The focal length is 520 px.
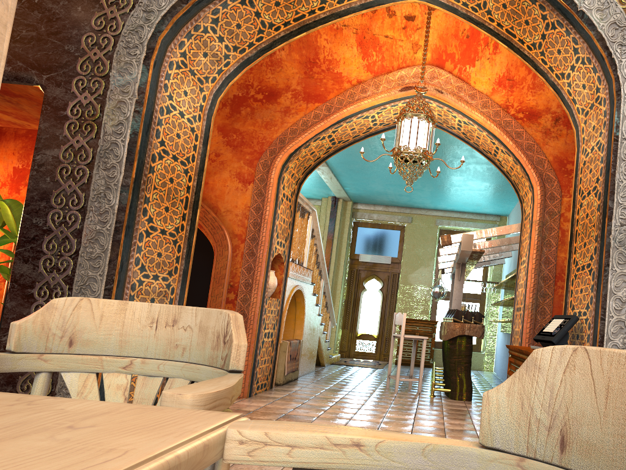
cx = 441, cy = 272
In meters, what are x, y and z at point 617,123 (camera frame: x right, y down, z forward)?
(1.34, -1.13, 3.96)

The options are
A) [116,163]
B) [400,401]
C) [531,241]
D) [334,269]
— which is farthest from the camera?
[334,269]

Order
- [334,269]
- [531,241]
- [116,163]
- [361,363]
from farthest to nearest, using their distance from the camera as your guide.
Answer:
[334,269]
[361,363]
[531,241]
[116,163]

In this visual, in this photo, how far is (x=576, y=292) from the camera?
14.9ft

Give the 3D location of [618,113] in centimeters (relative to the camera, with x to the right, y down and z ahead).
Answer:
(135, -121, 397)

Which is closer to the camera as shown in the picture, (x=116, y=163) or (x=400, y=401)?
(x=116, y=163)

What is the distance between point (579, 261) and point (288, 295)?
17.3 feet

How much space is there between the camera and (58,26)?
4.01 metres

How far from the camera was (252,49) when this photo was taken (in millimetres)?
4970

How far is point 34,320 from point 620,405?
155 centimetres

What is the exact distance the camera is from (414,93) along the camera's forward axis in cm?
728

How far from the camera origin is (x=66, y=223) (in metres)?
3.86

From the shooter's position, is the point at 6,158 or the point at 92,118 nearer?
the point at 92,118

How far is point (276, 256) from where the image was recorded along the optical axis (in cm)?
779

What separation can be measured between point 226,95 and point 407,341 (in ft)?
27.7

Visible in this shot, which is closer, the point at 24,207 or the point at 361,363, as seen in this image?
the point at 24,207

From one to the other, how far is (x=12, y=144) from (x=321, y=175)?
5968 mm

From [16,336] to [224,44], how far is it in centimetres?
404

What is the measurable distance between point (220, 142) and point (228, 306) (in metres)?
2.28

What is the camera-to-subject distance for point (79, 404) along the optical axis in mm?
841

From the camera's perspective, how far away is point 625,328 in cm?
372

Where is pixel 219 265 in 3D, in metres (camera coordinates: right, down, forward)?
(-2.95, -0.10, 7.01)

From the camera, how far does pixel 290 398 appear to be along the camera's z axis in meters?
7.12
